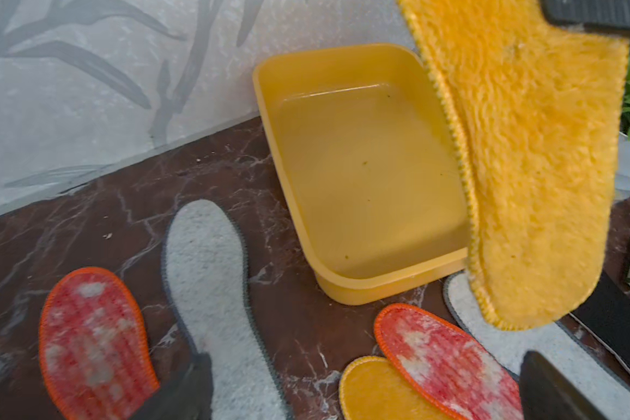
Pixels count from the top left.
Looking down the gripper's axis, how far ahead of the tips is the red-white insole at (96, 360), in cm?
14.2 cm
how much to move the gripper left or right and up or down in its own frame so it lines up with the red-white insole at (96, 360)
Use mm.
229 mm to the left, then 189 mm down
